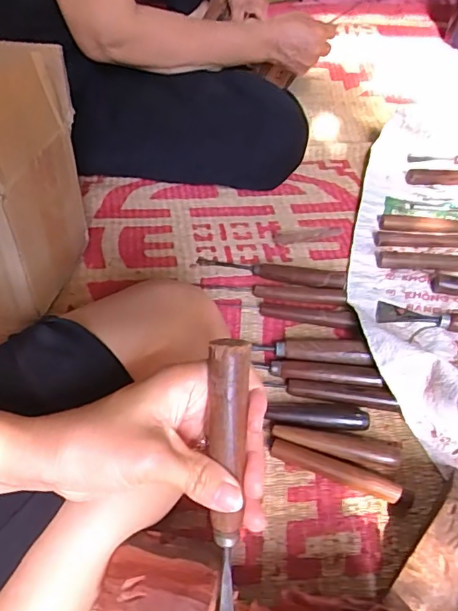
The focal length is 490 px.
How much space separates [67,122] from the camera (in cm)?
52.8

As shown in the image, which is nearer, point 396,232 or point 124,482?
point 124,482

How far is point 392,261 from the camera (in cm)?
58.0

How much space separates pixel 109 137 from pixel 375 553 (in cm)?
59.7

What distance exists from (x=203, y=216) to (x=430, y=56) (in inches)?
27.47

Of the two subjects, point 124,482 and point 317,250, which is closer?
point 124,482

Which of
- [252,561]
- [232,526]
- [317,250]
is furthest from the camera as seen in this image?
[317,250]

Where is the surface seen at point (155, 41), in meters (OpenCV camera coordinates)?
(-0.092, -0.329, 0.607)

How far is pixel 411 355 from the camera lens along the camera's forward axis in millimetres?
435

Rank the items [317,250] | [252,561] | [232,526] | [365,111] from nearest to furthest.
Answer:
[232,526], [252,561], [317,250], [365,111]

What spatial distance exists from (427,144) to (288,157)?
21.8cm

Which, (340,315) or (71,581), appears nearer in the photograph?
(71,581)

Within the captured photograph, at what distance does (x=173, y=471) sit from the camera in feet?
0.823

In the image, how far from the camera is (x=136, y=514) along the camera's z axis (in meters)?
0.313

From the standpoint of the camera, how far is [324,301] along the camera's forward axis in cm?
54.3

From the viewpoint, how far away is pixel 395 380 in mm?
442

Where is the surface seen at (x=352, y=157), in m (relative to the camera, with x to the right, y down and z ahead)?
(0.190, -0.227, 0.751)

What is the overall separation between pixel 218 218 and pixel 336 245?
16.2 cm

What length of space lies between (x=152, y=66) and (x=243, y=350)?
0.514m

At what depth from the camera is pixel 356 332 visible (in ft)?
1.683

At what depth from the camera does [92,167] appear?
714 millimetres

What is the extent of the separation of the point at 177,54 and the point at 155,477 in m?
0.566

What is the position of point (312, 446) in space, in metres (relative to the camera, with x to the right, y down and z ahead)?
(0.072, 0.121, 0.418)
